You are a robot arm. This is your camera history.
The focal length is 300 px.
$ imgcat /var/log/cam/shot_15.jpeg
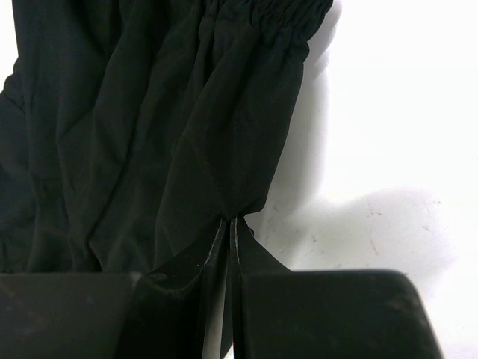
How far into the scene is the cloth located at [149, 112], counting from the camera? Depth: 0.22 m.
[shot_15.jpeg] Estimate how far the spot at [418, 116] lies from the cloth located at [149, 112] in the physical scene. Around 0.18 m.
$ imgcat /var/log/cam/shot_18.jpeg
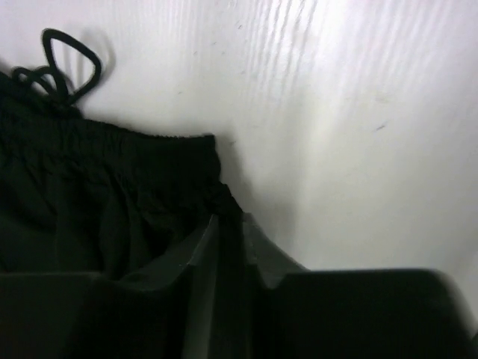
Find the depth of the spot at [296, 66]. Depth: 0.14 m.
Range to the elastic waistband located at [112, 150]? Looks like 0.19 m.
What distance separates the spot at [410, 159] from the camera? I'd say 0.14 m.
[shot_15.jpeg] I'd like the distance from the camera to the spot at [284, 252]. I'd say 0.22 m.
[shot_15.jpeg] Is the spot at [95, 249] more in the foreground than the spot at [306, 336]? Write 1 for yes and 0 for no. 0
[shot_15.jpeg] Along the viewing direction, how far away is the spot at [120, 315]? Roughly 0.03 m from the viewpoint.
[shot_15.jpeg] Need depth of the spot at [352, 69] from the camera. I'd estimate 0.17 m.
